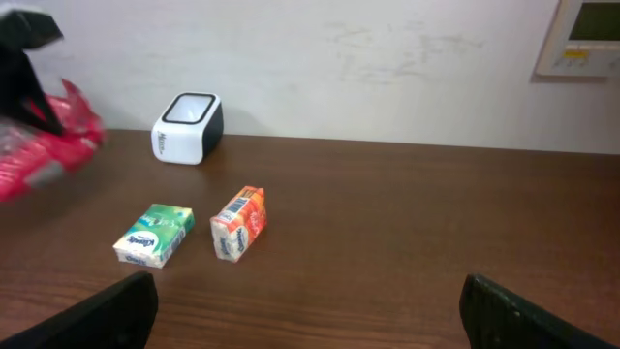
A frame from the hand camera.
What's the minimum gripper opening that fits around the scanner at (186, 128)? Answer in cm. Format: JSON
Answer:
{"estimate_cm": 11.9}
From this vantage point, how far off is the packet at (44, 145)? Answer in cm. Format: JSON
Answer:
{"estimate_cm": 29.8}
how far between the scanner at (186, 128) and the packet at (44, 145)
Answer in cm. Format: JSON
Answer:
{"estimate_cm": 21.8}
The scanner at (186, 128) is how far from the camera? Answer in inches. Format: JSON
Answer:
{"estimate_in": 19.8}
